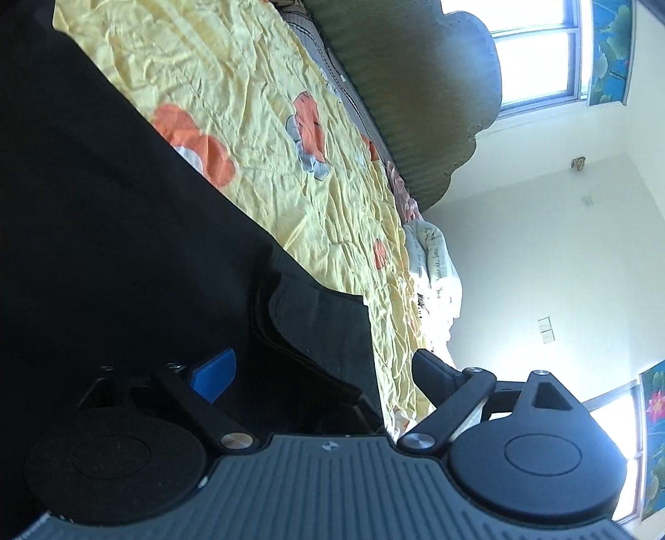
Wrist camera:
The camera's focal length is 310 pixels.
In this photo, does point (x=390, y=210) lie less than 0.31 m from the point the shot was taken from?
no
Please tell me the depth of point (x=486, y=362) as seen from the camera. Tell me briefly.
Depth: 1.760 m.
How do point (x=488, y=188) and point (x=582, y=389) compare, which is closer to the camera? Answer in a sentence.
That would be point (x=582, y=389).
